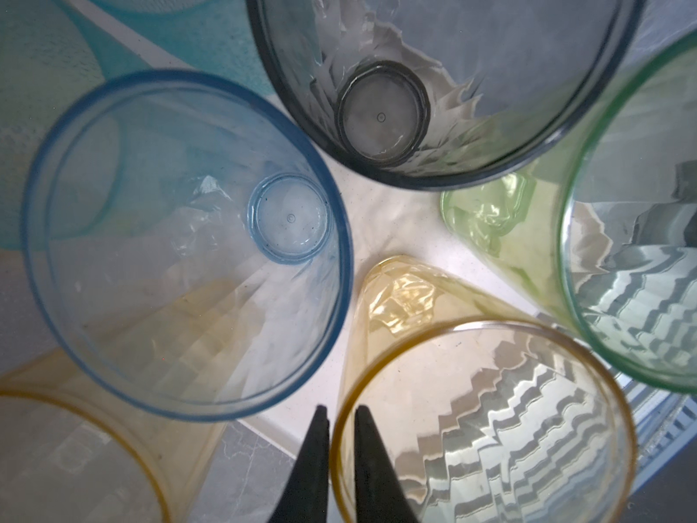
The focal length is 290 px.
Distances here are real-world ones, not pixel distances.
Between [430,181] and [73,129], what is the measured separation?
0.08m

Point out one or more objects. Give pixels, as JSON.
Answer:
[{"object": "blue glass", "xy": [188, 244]}]

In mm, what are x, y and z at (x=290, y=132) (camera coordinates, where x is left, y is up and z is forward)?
(13, 27, 65)

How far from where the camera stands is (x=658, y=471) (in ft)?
0.82

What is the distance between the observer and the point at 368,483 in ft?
0.21

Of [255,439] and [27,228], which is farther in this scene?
[255,439]

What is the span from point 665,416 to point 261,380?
32.8cm

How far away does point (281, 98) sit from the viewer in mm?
64

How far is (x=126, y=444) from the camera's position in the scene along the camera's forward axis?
0.08 metres

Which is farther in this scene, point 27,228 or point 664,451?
point 664,451

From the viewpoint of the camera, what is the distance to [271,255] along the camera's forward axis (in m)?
0.21

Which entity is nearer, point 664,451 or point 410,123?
point 410,123

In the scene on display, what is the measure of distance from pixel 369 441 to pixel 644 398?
28.5 cm

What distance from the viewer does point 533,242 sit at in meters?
0.08

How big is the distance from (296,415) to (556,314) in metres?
0.21

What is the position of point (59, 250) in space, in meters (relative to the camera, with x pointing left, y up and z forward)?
(0.076, 0.003, 0.076)

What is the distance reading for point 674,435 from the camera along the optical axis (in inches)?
9.62

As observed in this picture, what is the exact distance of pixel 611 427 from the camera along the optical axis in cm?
8.6
